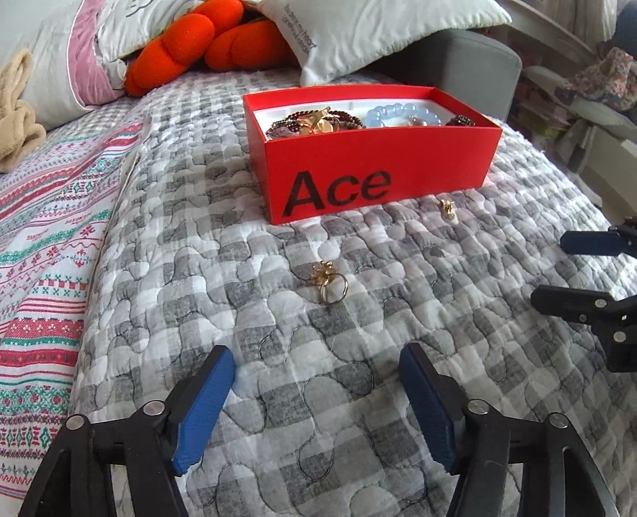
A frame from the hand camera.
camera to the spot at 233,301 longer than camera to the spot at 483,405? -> yep
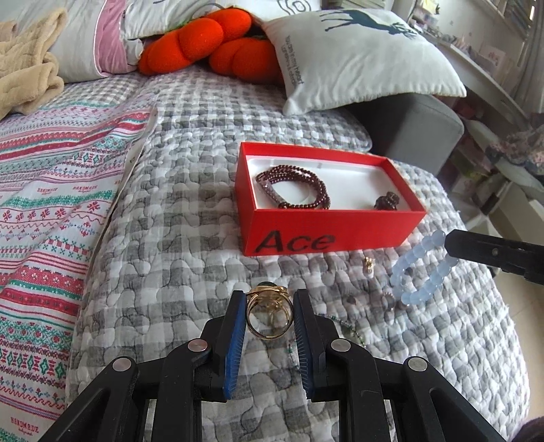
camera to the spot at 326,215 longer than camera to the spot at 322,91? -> nope
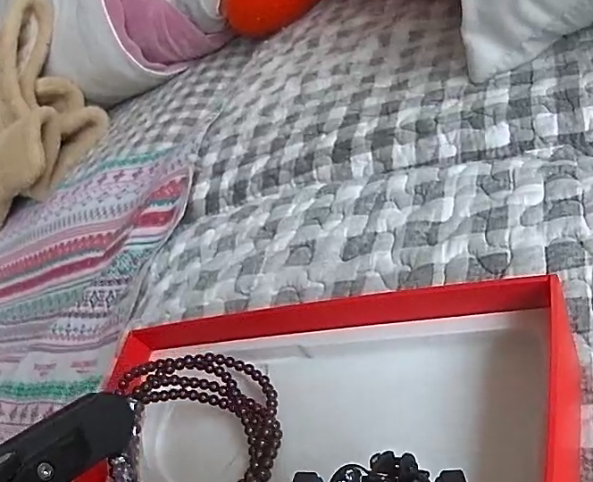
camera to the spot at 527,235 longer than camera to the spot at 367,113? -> nope
